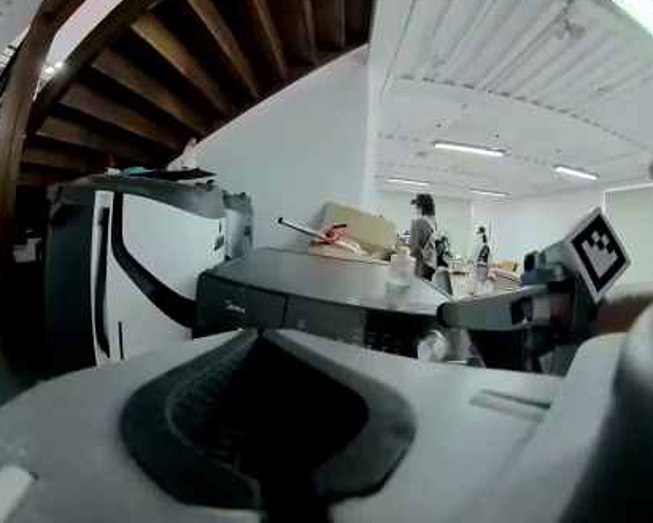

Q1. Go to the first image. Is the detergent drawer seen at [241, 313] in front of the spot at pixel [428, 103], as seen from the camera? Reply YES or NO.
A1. YES

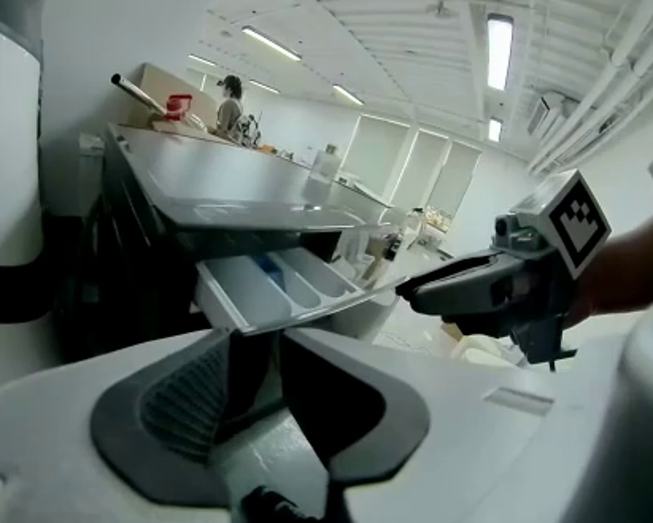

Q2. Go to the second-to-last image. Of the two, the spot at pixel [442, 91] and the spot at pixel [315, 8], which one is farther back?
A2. the spot at pixel [442, 91]

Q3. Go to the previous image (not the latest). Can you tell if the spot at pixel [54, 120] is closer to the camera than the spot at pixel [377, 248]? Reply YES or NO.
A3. YES

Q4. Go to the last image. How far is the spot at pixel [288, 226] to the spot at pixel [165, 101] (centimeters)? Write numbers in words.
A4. one hundred forty-one centimetres

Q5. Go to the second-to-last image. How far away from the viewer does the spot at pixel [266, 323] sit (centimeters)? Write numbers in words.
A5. forty-eight centimetres

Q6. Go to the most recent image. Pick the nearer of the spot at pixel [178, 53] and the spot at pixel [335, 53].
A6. the spot at pixel [178, 53]

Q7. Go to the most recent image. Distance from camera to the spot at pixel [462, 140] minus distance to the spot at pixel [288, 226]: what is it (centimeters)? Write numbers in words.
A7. five hundred five centimetres

